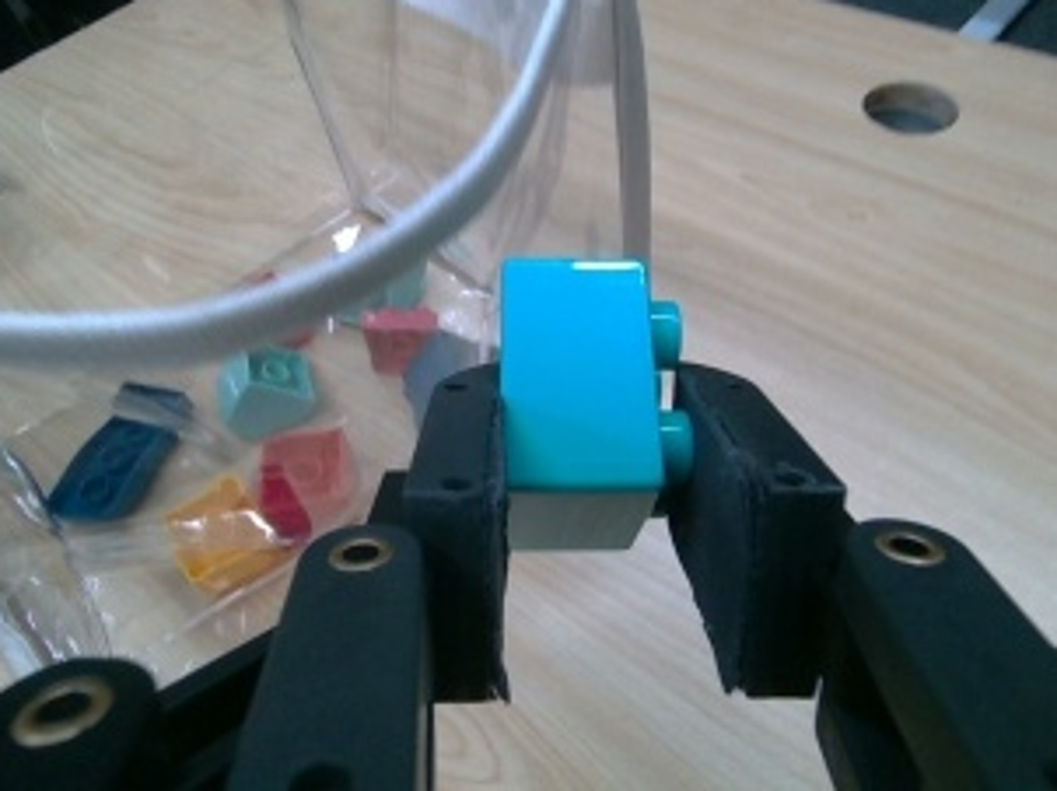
Query: how long is the turquoise brick
Measure in m.
Result: about 0.041 metres
